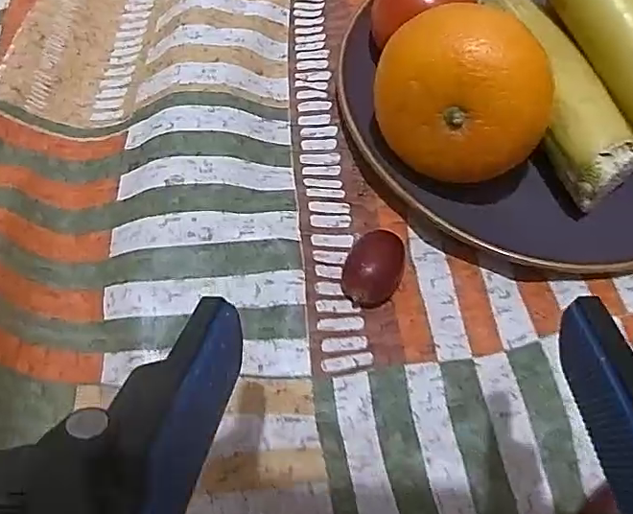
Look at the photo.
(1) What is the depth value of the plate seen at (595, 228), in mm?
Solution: 213 mm.
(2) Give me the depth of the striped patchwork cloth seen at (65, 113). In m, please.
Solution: 0.248 m.
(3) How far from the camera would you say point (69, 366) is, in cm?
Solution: 19.6 cm.
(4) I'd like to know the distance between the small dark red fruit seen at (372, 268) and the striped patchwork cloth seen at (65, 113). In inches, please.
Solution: 6.2 in.
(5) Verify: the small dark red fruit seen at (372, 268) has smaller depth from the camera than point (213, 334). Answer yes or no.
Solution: No.
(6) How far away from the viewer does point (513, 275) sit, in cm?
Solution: 21.2 cm.
